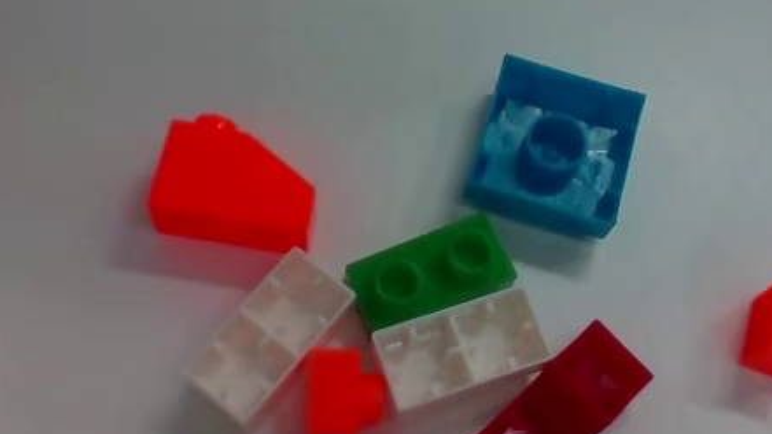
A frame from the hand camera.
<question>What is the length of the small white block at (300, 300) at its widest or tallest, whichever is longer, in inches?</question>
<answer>It comes to about 1.2 in.</answer>
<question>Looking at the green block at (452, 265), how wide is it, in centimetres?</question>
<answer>It measures about 1.5 cm.</answer>
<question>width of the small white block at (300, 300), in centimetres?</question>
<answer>I'd estimate 1.5 cm.</answer>
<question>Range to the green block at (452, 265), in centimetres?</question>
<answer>About 20.3 cm.</answer>
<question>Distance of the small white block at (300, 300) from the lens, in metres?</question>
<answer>Estimated at 0.199 m.</answer>
